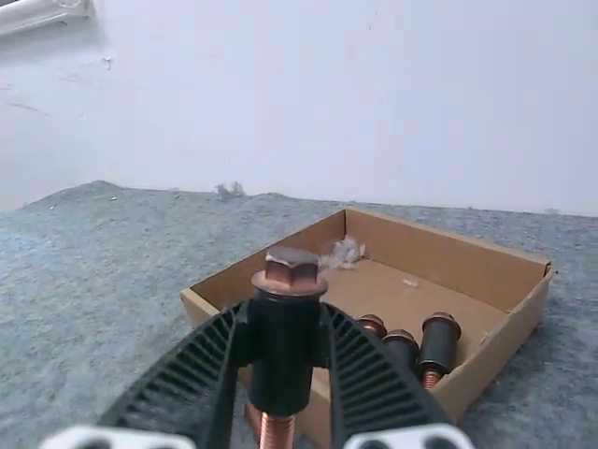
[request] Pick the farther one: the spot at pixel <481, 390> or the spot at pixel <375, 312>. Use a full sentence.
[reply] Of the spot at pixel <481, 390> and the spot at pixel <375, 312>, the one farther from the camera is the spot at pixel <375, 312>.
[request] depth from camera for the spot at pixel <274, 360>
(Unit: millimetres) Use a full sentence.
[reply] The spot at pixel <274, 360> appears at a camera distance of 115 millimetres.
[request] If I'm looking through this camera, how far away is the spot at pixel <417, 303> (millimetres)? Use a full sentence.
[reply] The range from the camera to the spot at pixel <417, 303> is 281 millimetres.
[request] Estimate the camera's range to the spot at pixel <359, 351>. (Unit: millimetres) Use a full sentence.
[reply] The depth of the spot at pixel <359, 351> is 98 millimetres.
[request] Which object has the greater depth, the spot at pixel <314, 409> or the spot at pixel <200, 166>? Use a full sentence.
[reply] Between the spot at pixel <314, 409> and the spot at pixel <200, 166>, the greater distance from the camera belongs to the spot at pixel <200, 166>.
